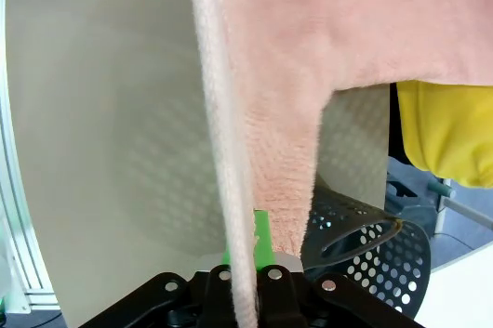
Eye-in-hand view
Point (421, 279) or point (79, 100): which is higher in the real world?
Point (421, 279)

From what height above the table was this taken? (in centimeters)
47 centimetres

